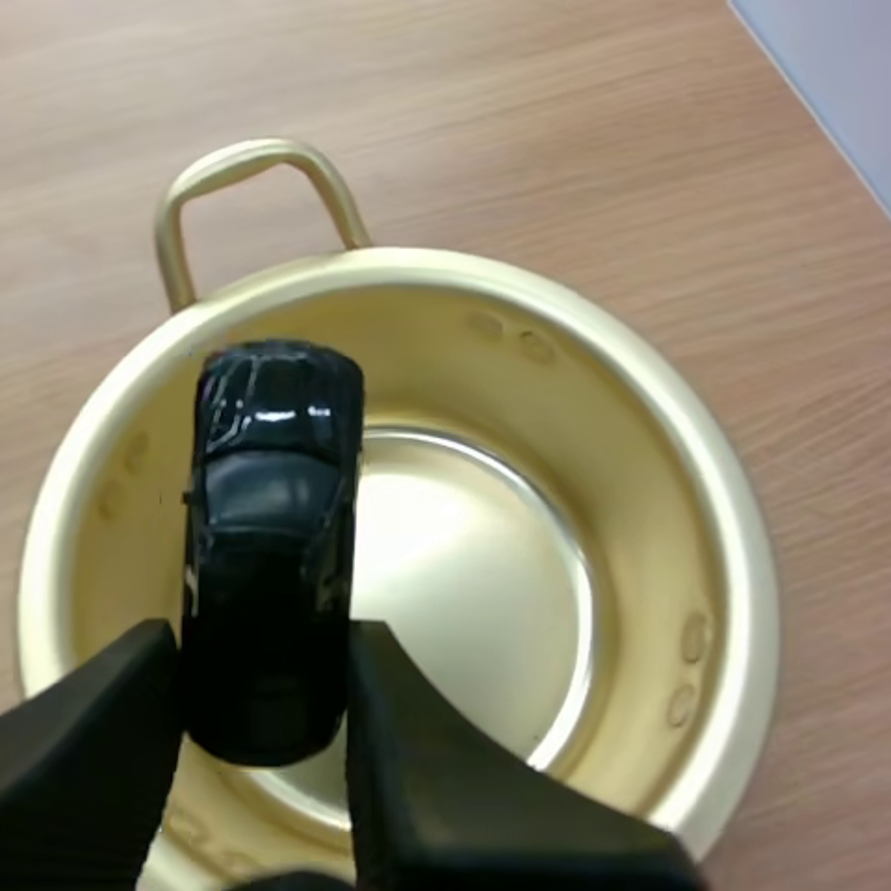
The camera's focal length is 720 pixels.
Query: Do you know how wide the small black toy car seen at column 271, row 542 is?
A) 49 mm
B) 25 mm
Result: B) 25 mm
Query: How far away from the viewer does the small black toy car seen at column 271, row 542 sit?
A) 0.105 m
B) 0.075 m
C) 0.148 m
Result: A) 0.105 m
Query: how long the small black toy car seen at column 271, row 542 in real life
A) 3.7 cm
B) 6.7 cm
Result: B) 6.7 cm
